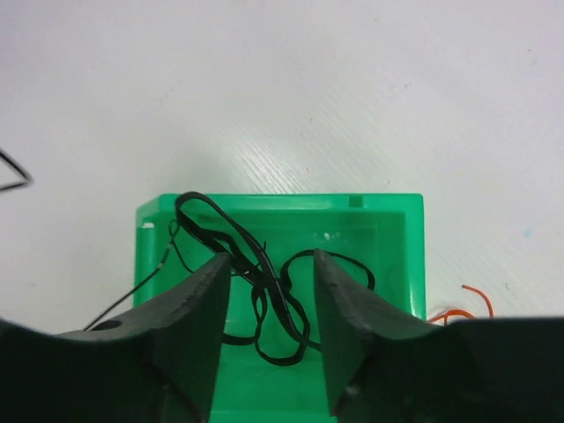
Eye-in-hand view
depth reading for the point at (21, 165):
280 mm.
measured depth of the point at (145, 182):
270 mm.
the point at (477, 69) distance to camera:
261 mm.
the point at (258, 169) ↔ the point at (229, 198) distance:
86 mm.
